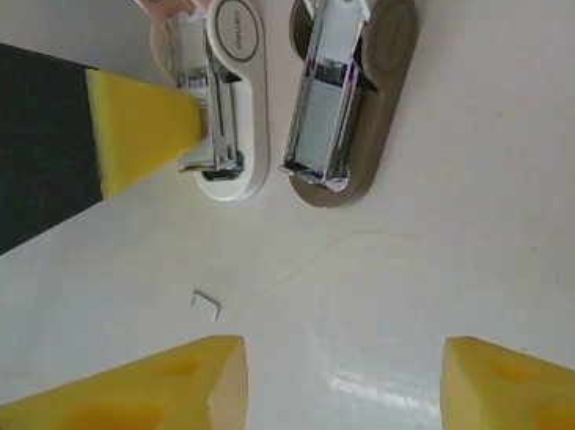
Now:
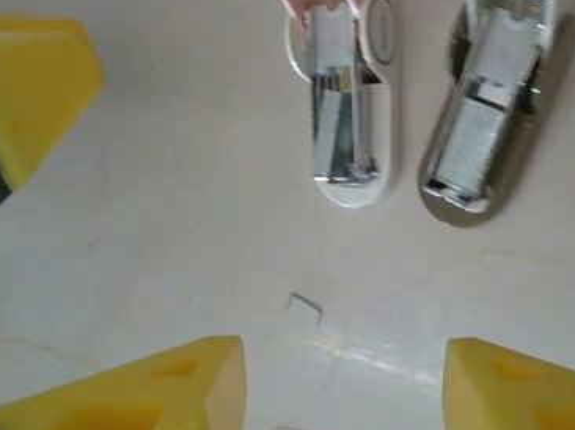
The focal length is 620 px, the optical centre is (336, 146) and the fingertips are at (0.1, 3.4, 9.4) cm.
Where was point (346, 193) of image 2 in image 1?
[220, 187]
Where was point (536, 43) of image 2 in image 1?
[362, 18]
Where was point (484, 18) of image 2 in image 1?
[320, 2]
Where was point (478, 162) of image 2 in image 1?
[329, 140]
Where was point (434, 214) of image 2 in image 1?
[304, 198]
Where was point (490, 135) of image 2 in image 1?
[337, 113]
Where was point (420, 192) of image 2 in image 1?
[289, 178]
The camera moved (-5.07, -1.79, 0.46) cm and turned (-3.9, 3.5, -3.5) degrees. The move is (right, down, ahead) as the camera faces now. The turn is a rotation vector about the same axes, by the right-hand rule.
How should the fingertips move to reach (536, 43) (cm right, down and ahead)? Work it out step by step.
In image 1: (362, 18)
Lens distortion: small
With the camera's turn undone = (362, 18) rotated by (3.9, -3.5, 3.5) degrees = (333, -26)
Parallax in x = 333 - 536 = -203 px
Pixels from centre = 333 - 336 = -3 px
Depth = (focal length * move right - pixels from centre * move ahead) / parallax = (620 * (-5.07) - (-3) * 0.46) / (-203) = (-3143.4 - (-1.38)) / (-203) = -3142.02 / (-203) = 15.5 cm
Right of the camera = (x - centre x) * depth / focal length = (536 - 336) * 15.5 / 620 = 5.0 cm
Down from the camera = (y - centre y) * depth / focal length = (43 - 146) * 15.5 / 620 = -2.6 cm
From the fingertips = (right, down, depth) - fingertips = (5.0, -2.6, 15.5) - (0.1, 3.4, 9.4) = (4.9, -6.0, 6.1) cm
Between the fingers? no
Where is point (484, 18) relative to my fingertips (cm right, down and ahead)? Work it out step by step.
In image 1: (320, 2)
Lens distortion: small
With the camera's turn undone = (320, 2) rotated by (3.9, -3.5, 3.5) degrees = (292, -46)
Parallax in x = 292 - 484 = -192 px
Pixels from centre = 292 - 336 = -44 px
Depth = (focal length * move right - pixels from centre * move ahead) / parallax = (620 * (-5.07) - (-44) * 0.46) / (-192) = (-3143.4 - (-20.24)) / (-192) = -3123.16 / (-192) = 16.3 cm
Right of the camera = (x - centre x) * depth / focal length = (484 - 336) * 16.3 / 620 = 3.9 cm
Down from the camera = (y - centre y) * depth / focal length = (18 - 146) * 16.3 / 620 = -3.4 cm
From the fingertips = (right, down, depth) - fingertips = (3.9, -3.4, 16.3) - (0.1, 3.4, 9.4) = (3.8, -6.8, 6.9) cm
Between the fingers? no
